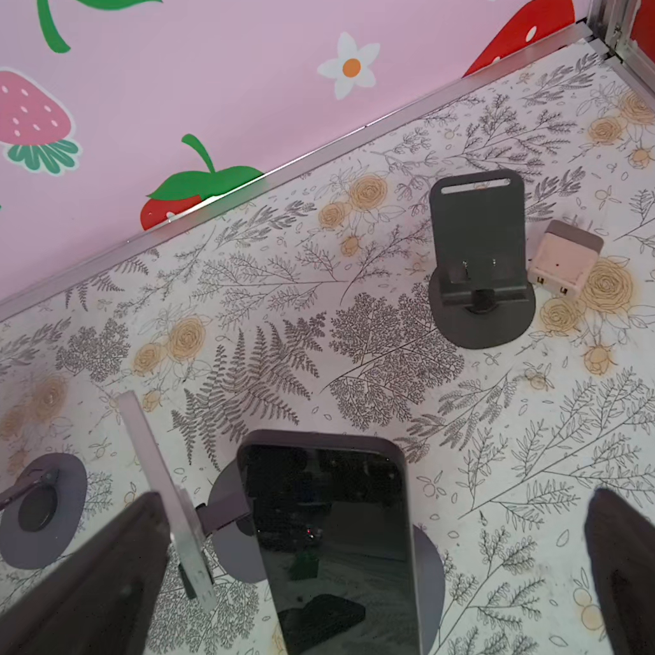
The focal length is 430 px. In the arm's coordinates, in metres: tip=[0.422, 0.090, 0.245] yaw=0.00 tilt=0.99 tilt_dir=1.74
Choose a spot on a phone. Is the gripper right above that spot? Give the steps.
Phone: at (322, 482)
Spot straight below the gripper: (458, 519)
Gap right in the picture ≈ -0.040 m
Gap up in the picture ≈ 0.012 m
Picture right, in the arm's axes = (cos(yaw), sin(yaw)) = (cos(0.00), sin(0.00)) = (1.000, 0.000)
Picture up, in the arm's axes = (-sin(yaw), cos(yaw)) = (0.000, 1.000)
Move = gap right × picture right + gap up × picture up = -0.040 × (1.000, 0.000) + 0.012 × (0.000, 1.000) = (-0.040, 0.012) m
Target = tip + move = (0.422, 0.090) + (-0.040, 0.012) = (0.382, 0.102) m
Length of the move = √((-0.040)² + 0.012²) = 0.042 m
Lined up (within 0.02 m)? 0.042 ≥ 0.02, so no
